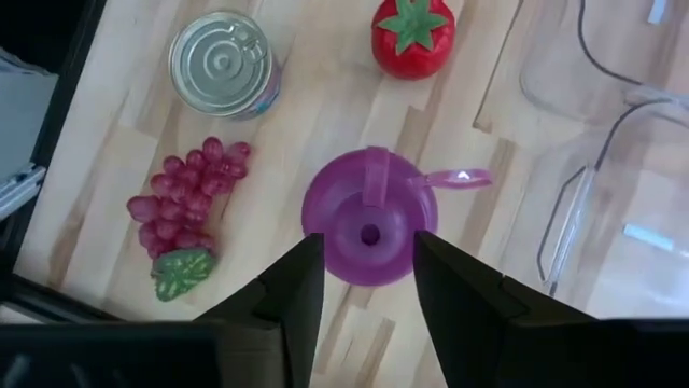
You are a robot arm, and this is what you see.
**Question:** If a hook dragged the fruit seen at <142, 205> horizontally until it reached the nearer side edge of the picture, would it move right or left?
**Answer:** left

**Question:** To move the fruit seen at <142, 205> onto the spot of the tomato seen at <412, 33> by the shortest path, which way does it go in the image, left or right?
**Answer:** right

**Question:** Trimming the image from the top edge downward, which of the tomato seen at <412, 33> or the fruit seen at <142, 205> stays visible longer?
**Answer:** the fruit

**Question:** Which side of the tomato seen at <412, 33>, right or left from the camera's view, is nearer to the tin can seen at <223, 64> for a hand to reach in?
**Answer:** left

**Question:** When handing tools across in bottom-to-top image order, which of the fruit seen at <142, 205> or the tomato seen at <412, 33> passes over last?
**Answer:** the tomato

